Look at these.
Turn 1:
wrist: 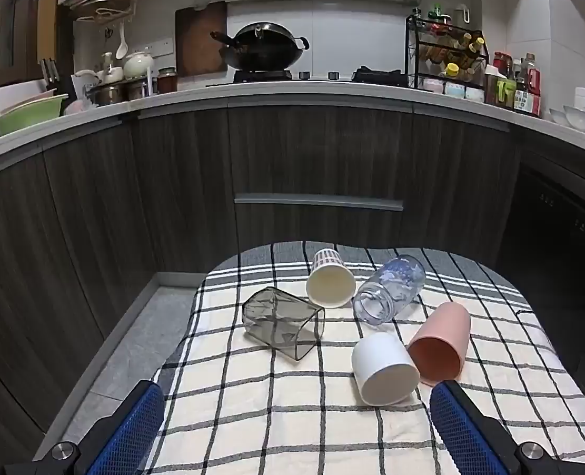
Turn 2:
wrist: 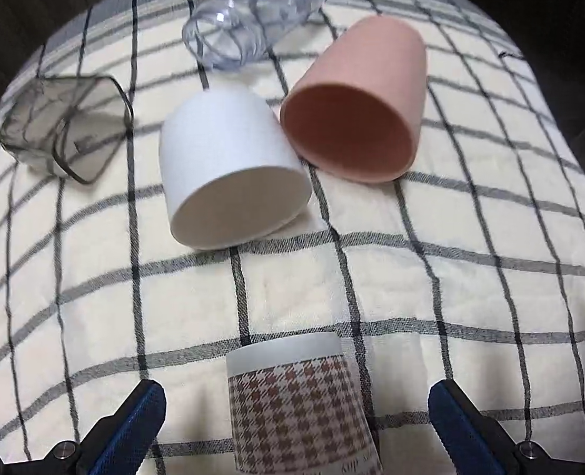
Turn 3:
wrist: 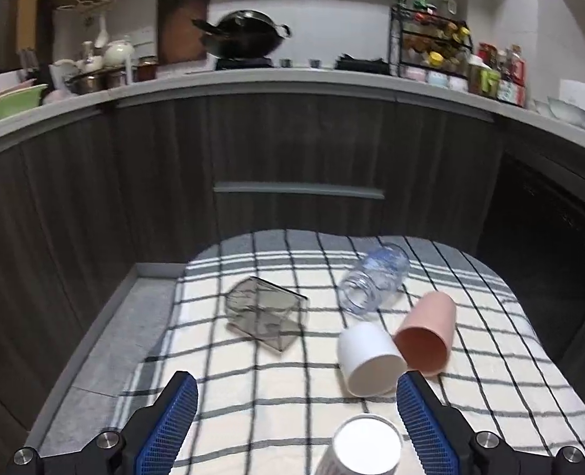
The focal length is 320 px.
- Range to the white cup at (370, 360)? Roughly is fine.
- 0.30 metres
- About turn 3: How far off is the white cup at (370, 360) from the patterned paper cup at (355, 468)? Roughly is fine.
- 0.14 metres
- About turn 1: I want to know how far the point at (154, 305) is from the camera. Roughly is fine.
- 1.27 metres
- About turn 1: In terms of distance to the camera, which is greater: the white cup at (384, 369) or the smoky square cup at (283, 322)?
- the smoky square cup
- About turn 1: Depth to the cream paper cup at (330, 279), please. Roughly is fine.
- 0.48 metres
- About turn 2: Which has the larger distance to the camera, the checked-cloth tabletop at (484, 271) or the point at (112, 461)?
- the checked-cloth tabletop at (484, 271)
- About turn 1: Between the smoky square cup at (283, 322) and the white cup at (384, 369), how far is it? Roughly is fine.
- 0.14 metres
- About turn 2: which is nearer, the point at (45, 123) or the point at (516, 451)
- the point at (516, 451)
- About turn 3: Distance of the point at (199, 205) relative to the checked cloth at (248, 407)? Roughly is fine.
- 0.96 metres
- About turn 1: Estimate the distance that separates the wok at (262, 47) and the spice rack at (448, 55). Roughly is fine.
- 0.82 metres
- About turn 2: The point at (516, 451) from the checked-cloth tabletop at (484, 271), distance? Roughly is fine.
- 0.14 metres
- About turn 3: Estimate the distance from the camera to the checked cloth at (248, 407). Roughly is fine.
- 0.31 metres
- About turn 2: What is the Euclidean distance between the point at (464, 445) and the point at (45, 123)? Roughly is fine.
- 0.27 metres
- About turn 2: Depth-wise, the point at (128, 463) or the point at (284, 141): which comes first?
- the point at (128, 463)
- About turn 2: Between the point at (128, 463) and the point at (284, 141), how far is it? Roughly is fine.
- 0.14 metres
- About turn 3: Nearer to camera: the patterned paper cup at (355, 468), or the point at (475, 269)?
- the patterned paper cup at (355, 468)
